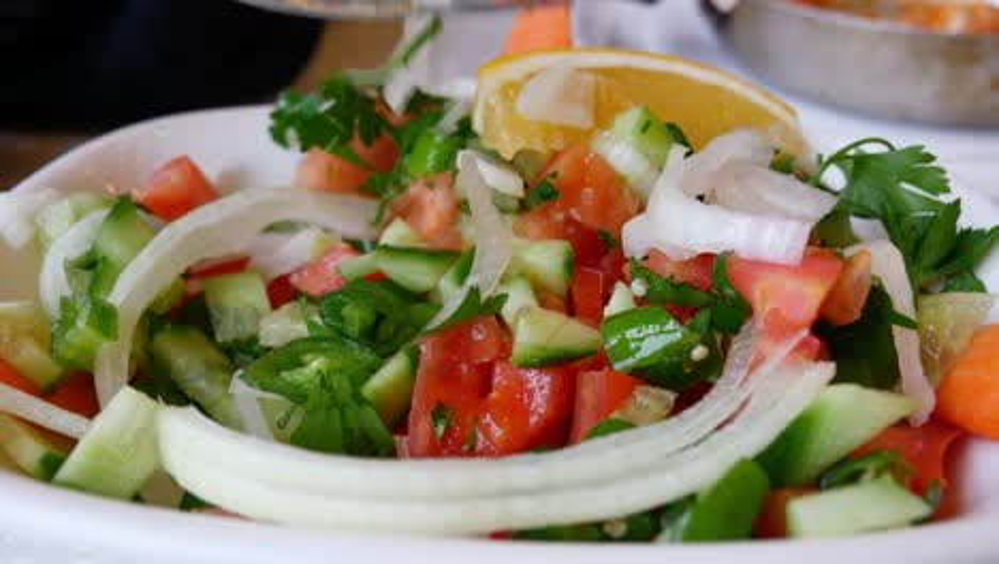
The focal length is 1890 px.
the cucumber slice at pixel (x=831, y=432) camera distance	26.3 cm
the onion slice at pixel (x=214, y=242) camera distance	32.7 cm
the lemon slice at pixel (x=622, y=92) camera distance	33.2 cm
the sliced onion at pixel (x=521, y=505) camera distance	25.2 cm
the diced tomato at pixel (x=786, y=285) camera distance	27.5 cm
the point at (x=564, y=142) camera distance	32.4 cm
